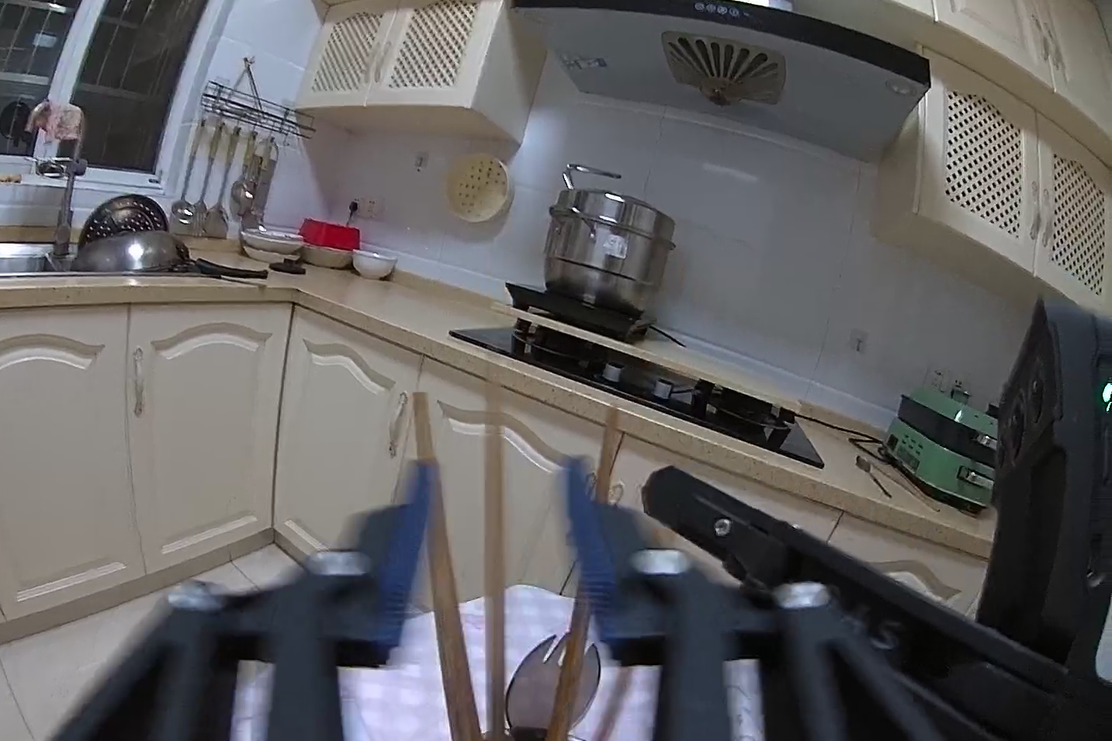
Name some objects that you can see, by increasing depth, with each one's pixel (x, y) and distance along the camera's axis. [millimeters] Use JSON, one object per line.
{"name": "black gas stove", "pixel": [755, 421], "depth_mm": 857}
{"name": "stainless steel steamer pot", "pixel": [604, 249], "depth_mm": 960}
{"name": "white bowl", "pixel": [279, 243], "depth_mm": 1388}
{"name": "white bowl", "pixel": [326, 257], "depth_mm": 1541}
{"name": "white bowl", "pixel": [368, 264], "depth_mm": 1571}

